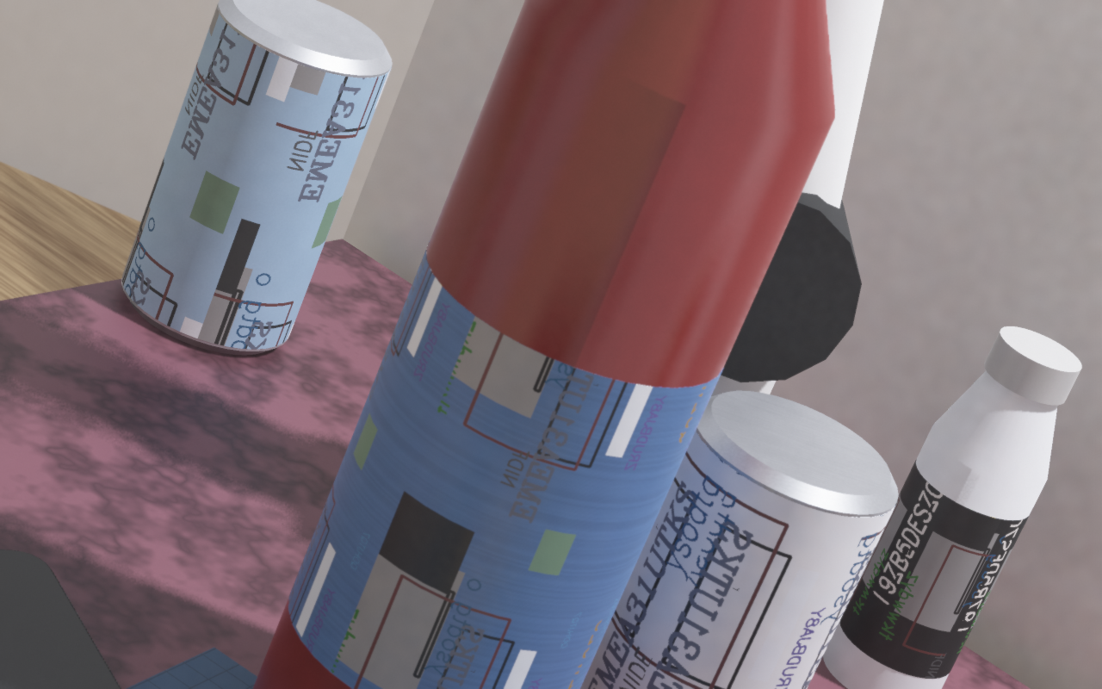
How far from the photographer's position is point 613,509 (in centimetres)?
76.8

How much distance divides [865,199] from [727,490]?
11.12 inches

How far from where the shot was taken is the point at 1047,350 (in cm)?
96.1

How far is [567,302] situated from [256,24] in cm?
30.3

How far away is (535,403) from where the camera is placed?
74.8 cm

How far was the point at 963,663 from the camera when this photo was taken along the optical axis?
1.047 m

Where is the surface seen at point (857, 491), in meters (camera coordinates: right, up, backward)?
(0.089, -0.043, -0.829)

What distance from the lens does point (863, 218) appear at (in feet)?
3.549

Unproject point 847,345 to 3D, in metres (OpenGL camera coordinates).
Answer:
(0.114, -0.001, -1.093)

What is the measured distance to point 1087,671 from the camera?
1.058 metres

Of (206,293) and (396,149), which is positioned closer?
(206,293)

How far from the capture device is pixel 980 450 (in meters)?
0.956

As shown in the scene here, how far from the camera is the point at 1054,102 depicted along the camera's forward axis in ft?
3.394

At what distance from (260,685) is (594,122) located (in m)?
0.207

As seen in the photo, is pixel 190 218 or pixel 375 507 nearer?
pixel 375 507

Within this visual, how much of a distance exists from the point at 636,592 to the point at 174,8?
2.595 metres

